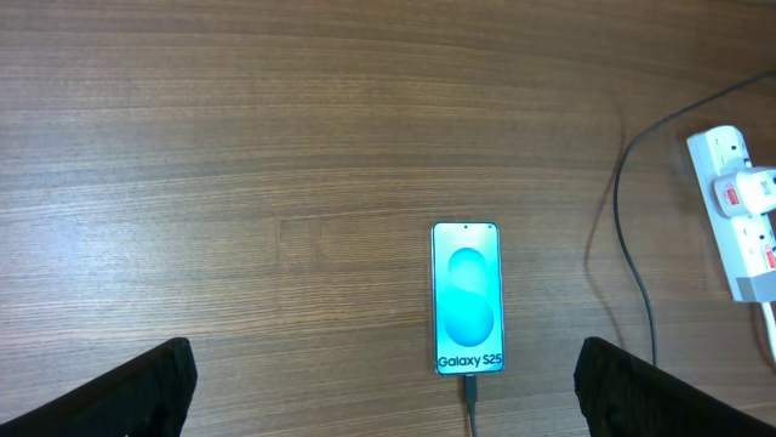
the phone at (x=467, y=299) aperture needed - 2.7 inches
